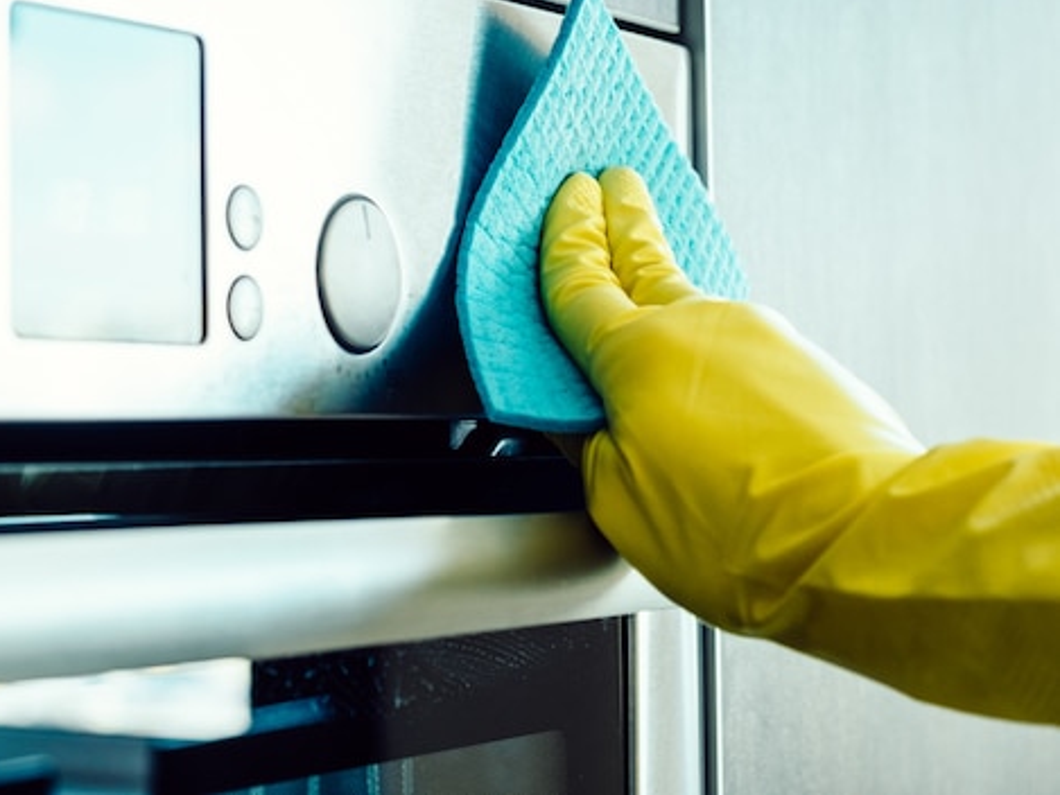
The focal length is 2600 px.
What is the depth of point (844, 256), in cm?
83.0
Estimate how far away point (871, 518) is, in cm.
61.7
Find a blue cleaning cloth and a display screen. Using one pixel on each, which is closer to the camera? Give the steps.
Blue cleaning cloth: at (520, 195), depth ~ 66.9 cm
Display screen: at (105, 179), depth ~ 58.7 cm
Compare the depths: 58.7 < 66.9
Closer to the camera: display screen
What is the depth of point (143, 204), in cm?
59.6
